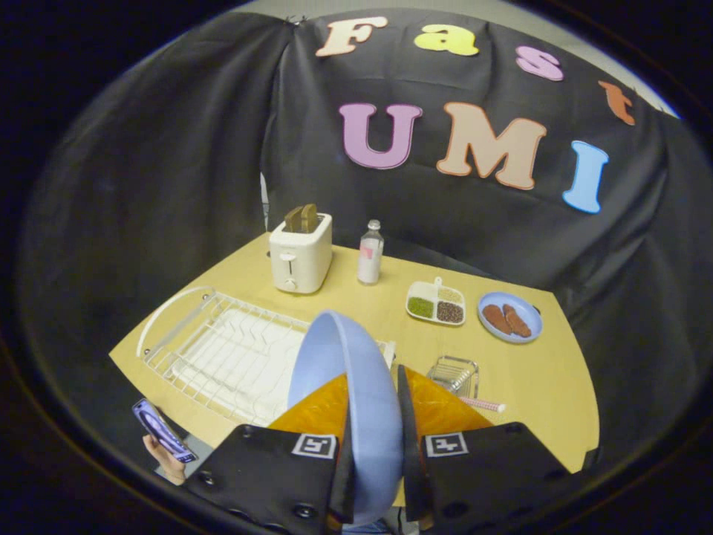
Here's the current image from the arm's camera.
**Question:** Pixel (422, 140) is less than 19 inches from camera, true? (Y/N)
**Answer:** N

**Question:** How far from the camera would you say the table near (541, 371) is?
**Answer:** The table near (541, 371) sits about 398 millimetres away.

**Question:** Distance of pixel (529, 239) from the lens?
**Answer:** 730 millimetres, roughly.

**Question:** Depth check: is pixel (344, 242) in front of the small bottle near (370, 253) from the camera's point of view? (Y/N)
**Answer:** N

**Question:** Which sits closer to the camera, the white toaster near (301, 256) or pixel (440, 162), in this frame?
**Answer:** The white toaster near (301, 256), it seems.

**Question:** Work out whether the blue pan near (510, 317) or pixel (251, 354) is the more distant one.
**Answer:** The blue pan near (510, 317) is the more distant one.

